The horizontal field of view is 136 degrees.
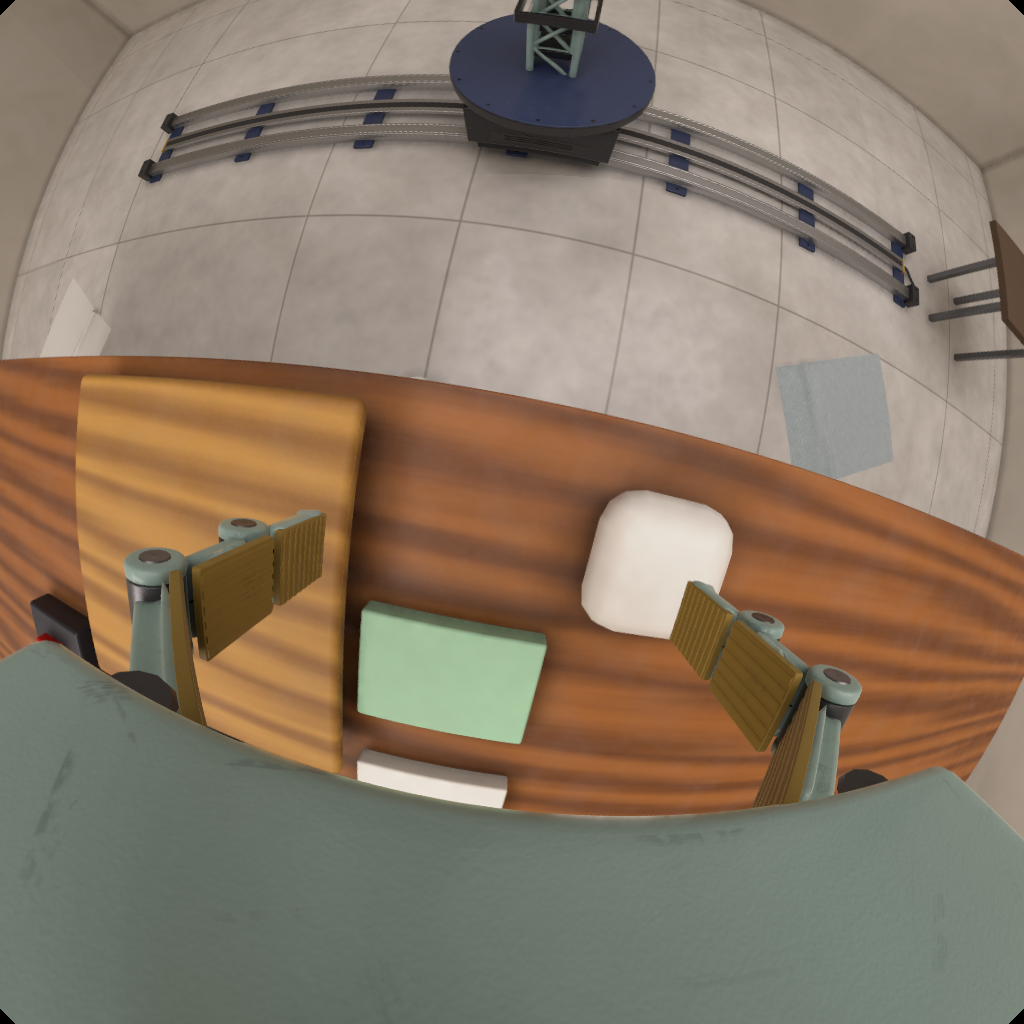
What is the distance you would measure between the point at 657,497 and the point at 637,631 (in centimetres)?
9.1

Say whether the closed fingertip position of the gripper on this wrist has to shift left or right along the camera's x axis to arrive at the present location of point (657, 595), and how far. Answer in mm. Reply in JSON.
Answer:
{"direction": "right", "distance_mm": 97}

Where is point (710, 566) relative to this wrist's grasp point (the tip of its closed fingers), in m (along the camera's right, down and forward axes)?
(0.132, 0.003, 0.060)

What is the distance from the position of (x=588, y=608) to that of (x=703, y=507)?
0.104 meters

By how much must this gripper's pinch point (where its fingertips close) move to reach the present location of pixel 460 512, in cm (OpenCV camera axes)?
(-3.3, -3.2, 10.9)

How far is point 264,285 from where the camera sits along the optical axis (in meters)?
0.950

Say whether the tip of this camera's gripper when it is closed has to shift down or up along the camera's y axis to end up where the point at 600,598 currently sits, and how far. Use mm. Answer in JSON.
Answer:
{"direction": "down", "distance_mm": 23}

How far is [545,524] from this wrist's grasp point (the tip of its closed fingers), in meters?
0.116

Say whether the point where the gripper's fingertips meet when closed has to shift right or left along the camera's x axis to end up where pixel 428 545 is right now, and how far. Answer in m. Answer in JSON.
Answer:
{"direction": "left", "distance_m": 0.057}

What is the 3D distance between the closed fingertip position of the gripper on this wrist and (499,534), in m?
0.113

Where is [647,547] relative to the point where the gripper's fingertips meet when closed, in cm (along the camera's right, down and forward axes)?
(8.7, -1.1, 5.7)

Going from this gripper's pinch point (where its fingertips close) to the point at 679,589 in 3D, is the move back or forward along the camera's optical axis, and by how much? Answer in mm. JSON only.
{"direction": "forward", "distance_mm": 62}

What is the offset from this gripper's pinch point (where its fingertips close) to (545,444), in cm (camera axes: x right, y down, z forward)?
(2.7, -7.9, 10.0)

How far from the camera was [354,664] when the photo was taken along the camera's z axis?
33.1 centimetres

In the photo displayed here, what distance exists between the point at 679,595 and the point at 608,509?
7.3 cm

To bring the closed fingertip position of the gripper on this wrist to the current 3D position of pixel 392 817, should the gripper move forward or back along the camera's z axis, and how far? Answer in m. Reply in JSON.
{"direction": "back", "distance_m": 0.173}

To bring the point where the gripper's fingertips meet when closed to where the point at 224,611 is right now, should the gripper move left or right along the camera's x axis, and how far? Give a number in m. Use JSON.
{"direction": "left", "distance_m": 0.088}

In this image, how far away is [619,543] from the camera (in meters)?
0.260

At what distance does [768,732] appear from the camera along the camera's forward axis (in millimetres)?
111

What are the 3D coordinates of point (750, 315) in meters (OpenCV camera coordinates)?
(0.651, -0.536, 0.965)
